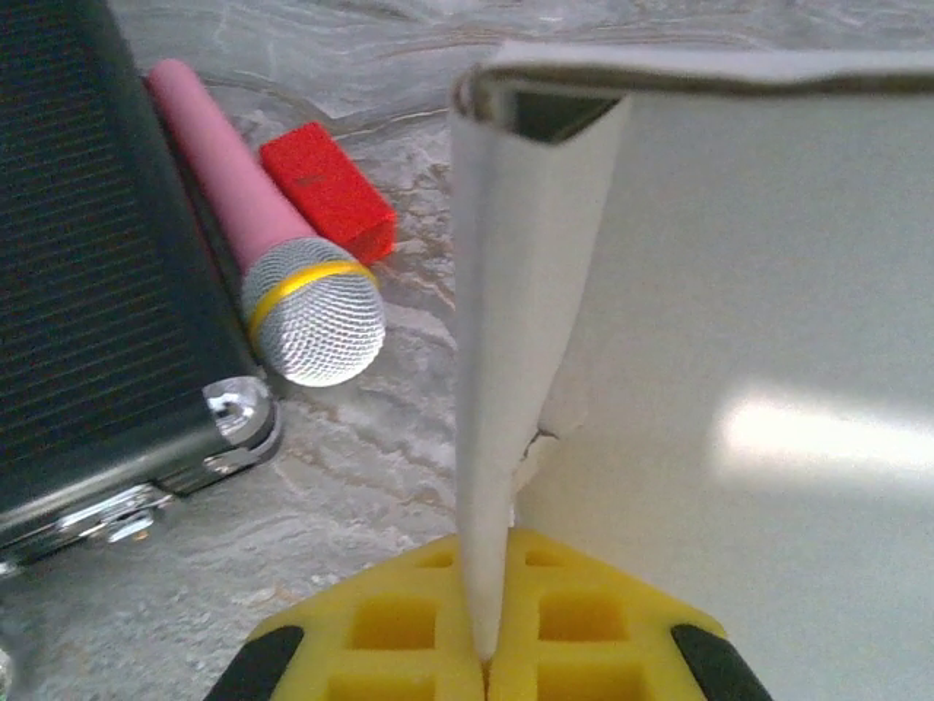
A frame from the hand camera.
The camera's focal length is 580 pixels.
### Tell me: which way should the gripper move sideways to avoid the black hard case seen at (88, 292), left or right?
Right.

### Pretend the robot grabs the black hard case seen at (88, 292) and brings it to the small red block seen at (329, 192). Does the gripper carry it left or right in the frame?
Right.

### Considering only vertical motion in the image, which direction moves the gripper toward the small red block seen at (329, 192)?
Up.

